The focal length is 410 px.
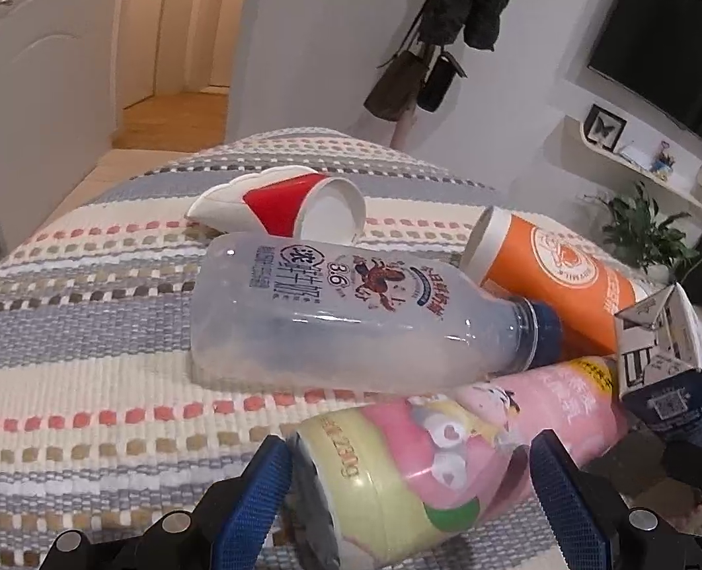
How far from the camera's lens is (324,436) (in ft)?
0.347

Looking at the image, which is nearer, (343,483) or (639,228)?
(343,483)

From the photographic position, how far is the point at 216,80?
9.339ft

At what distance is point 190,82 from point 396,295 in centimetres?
331.5

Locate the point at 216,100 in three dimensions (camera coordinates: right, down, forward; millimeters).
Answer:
(-1012, -1359, 2652)

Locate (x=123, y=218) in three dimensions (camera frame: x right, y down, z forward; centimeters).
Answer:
(-15.1, -4.7, 23.7)

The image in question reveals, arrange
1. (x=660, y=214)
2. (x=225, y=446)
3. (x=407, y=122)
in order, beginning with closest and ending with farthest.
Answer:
(x=225, y=446) < (x=407, y=122) < (x=660, y=214)

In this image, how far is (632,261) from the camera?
1545 mm

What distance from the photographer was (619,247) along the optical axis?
1580mm

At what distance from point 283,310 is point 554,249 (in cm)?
15.3

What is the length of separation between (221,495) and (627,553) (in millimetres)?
92

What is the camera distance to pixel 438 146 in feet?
5.442

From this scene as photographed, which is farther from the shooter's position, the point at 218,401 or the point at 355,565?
the point at 218,401

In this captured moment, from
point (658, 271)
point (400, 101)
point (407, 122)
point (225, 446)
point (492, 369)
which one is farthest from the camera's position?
point (658, 271)

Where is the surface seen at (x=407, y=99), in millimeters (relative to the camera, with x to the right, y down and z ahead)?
(166, -620, 1245)

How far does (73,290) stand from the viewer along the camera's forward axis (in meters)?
0.188

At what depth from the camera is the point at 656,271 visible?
6.376 feet

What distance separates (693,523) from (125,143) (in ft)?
8.472

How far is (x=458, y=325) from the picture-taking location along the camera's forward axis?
0.162 meters

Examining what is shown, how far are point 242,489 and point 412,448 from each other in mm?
48

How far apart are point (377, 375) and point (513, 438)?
6.3cm

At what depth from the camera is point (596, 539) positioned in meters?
0.059

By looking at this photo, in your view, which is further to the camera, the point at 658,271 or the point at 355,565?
the point at 658,271
